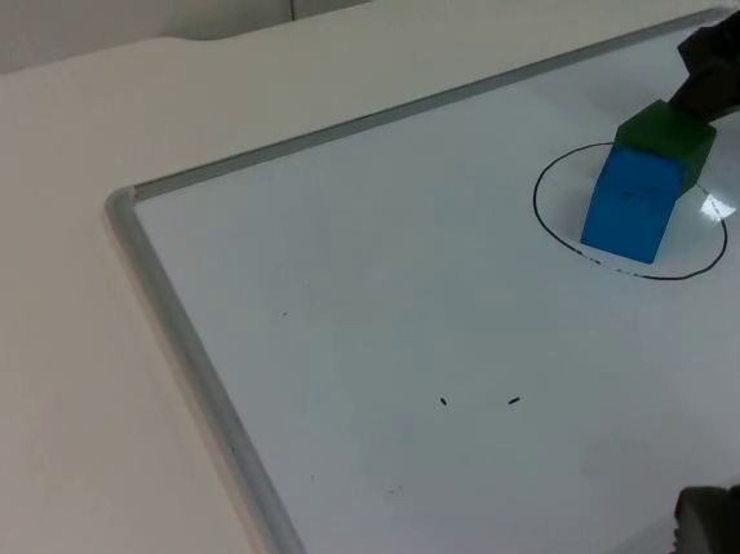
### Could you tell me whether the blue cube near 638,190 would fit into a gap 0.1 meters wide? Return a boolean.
True

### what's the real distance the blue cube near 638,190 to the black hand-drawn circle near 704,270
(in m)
I'd say 0.077 meters.

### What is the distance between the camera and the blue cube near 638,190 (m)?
About 0.497 meters.

